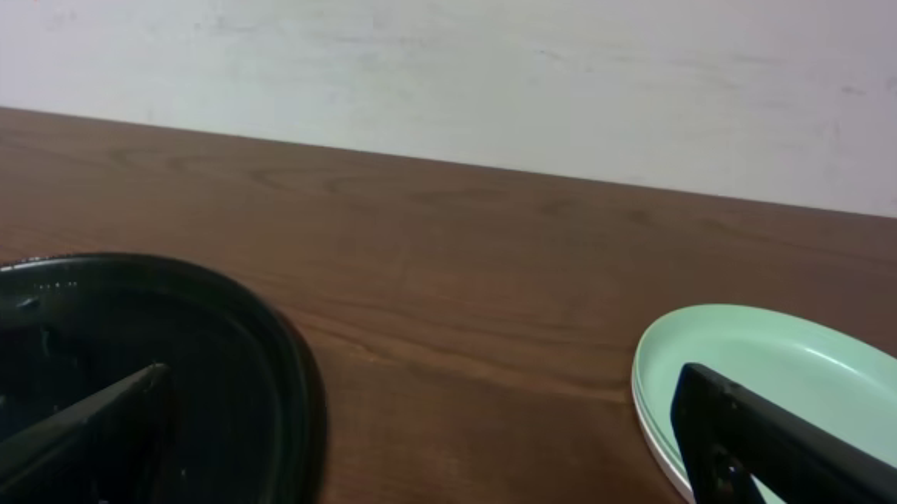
fingertip distance (the plate @ (811, 367)):
0.35 m
